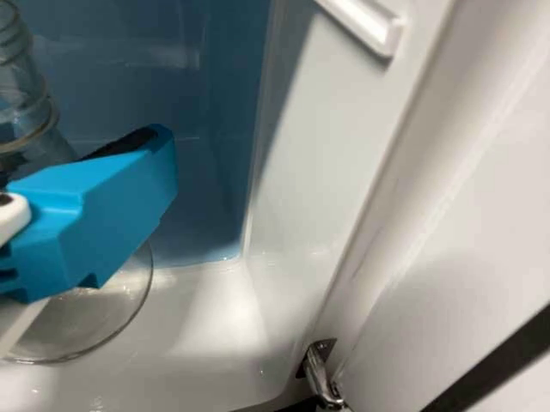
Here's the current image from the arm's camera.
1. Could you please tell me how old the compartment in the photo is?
I'm sorry, but I can't tell its age from the photo.
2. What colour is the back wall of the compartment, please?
Blue
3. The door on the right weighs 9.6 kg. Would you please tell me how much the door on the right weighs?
9.6 kg
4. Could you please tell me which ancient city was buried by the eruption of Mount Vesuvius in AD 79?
Pompeii was buried by that eruption, as was nearby Herculaneum.
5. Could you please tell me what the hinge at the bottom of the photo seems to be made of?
It seems to be made of shiny metal.
6. Nearer to camera: point column 471, row 164, or point column 315, row 377?
point column 471, row 164
